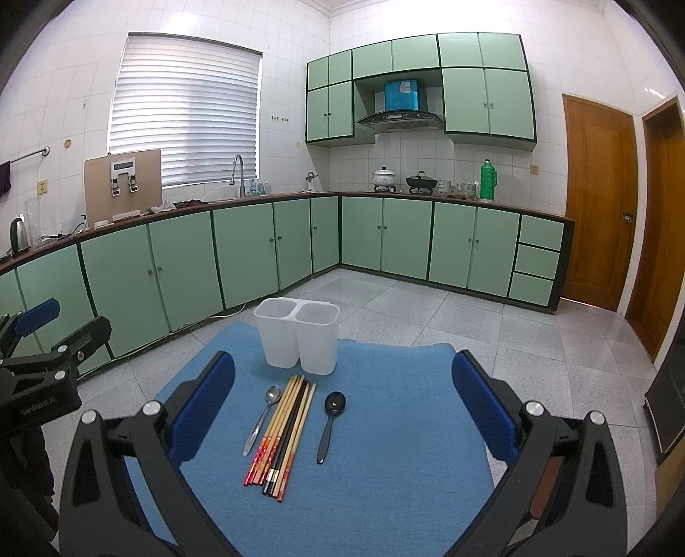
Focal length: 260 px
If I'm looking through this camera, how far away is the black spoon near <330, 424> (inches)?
14.3 inches, roughly.

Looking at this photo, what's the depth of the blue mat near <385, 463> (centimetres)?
The depth is 29.6 centimetres.

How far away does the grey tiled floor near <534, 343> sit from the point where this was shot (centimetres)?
It's 132.1 centimetres away.

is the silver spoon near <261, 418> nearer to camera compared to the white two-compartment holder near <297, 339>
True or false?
True

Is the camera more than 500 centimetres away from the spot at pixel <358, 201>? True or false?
False

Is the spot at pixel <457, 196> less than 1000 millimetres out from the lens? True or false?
False

